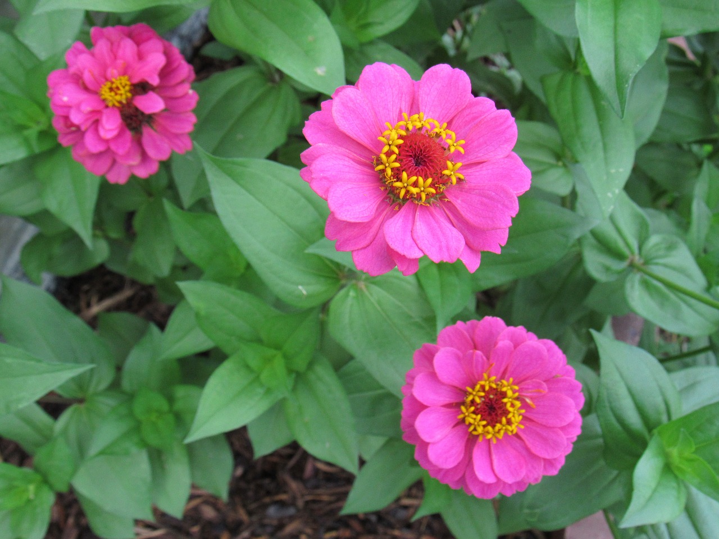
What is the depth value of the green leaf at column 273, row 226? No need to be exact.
27 cm

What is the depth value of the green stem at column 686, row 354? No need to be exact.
34 cm

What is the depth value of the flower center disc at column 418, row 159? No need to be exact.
23 cm

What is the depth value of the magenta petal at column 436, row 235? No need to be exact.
22 cm

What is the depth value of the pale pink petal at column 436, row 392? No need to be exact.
26 cm

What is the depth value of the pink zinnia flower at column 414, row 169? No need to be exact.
22 cm

